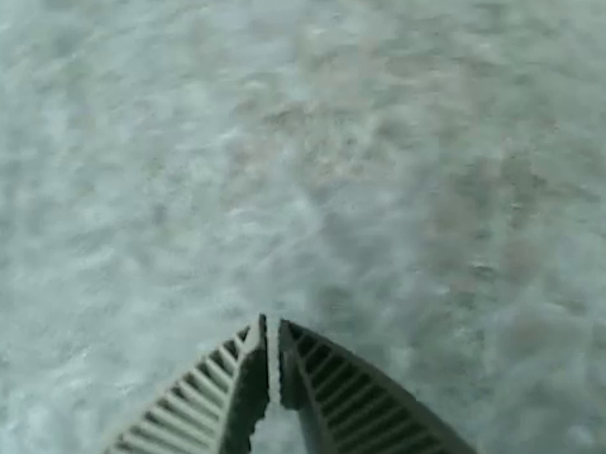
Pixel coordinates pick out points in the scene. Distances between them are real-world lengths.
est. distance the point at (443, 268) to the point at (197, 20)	11.0cm
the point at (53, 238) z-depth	16.7cm
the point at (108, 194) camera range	17.0cm
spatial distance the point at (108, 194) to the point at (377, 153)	8.0cm
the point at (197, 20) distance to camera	18.5cm
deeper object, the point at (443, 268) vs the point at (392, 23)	the point at (392, 23)
